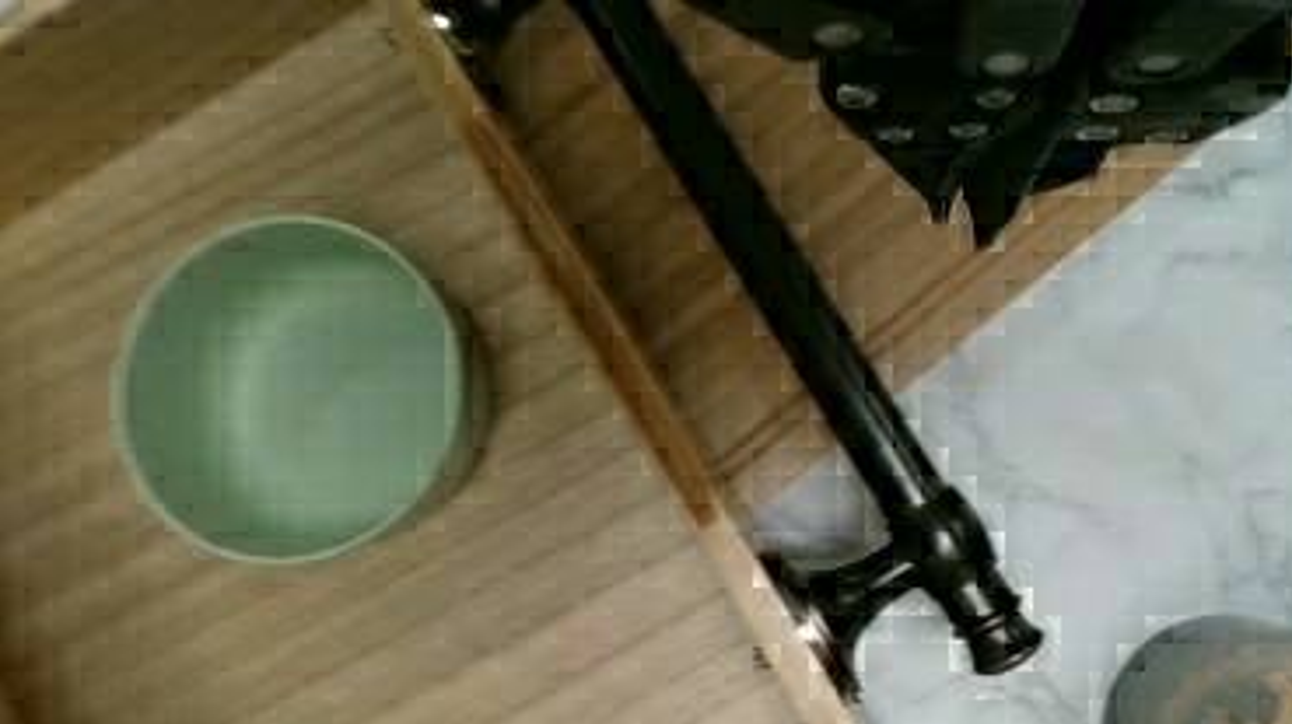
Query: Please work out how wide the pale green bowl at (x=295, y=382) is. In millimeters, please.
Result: about 120 mm
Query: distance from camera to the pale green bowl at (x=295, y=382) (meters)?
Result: about 0.392 m
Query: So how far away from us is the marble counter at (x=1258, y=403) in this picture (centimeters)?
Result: about 41.8 cm
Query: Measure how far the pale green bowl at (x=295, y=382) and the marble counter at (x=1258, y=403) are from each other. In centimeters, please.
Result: about 36.1 cm
